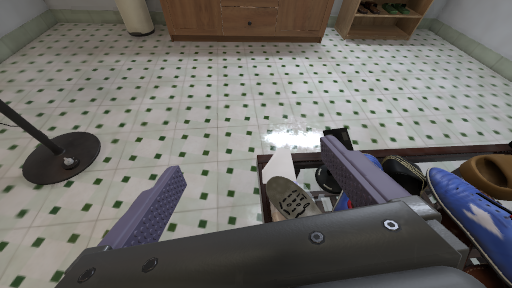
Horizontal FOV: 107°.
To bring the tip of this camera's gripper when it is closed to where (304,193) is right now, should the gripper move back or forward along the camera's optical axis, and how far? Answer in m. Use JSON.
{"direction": "forward", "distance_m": 0.281}

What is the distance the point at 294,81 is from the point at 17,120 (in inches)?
59.97

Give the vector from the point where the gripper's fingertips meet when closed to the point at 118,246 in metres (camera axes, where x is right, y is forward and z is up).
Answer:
(-0.057, -0.067, -0.031)

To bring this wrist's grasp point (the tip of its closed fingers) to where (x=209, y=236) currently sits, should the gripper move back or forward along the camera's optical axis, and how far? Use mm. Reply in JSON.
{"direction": "back", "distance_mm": 89}

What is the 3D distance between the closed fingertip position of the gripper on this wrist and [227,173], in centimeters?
84.4

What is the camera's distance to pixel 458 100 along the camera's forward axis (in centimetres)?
146.3

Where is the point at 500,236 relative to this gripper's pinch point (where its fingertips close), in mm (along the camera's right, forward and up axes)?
(419, 172, -142)

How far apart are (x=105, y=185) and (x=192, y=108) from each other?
2.074 feet

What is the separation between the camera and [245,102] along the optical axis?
4.355ft

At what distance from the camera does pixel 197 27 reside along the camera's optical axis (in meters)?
1.74

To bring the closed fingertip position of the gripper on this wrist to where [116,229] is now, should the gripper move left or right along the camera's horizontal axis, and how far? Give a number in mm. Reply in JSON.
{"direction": "left", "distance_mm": 65}

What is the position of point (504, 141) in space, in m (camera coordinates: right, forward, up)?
(1.573, 1.212, 0.016)

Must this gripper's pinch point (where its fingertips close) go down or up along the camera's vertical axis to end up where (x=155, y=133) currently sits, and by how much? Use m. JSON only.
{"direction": "up", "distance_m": 0.076}

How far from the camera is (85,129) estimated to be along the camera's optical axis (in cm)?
110.8

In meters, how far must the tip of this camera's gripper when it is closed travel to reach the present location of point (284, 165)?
0.38

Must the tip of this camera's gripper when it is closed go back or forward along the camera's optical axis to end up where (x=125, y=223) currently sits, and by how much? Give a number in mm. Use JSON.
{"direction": "back", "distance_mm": 55}

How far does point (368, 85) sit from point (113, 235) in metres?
1.81

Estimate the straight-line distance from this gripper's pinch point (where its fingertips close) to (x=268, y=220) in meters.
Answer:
0.32

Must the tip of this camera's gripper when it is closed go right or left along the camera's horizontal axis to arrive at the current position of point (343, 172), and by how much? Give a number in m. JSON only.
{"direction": "right", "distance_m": 0.055}

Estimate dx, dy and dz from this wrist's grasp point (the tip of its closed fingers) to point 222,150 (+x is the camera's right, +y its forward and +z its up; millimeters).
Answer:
(-181, 910, -22)
